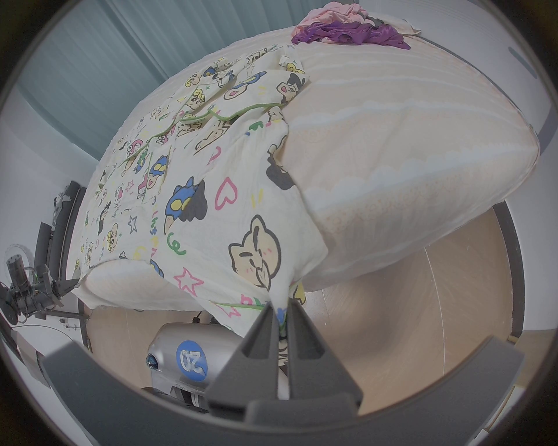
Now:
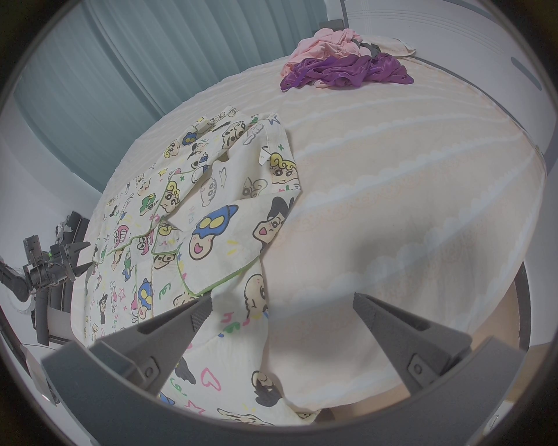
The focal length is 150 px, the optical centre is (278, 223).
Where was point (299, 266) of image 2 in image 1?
[312, 107]
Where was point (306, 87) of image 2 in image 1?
[314, 42]
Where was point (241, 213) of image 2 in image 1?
[269, 74]
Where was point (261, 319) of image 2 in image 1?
[281, 123]
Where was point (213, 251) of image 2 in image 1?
[247, 91]
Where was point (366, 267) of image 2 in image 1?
[363, 107]
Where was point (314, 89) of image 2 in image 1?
[321, 43]
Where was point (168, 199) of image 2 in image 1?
[193, 101]
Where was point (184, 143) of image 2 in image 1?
[205, 75]
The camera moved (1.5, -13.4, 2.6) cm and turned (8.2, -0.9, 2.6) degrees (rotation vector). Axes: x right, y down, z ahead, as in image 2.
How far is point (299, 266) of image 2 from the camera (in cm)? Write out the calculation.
In image 1: (312, 107)
Lens distortion: too large to triangulate
Depth: about 11.5 cm
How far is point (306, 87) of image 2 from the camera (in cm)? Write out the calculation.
In image 1: (314, 42)
Lens distortion: too large to triangulate
Depth: about 27.8 cm
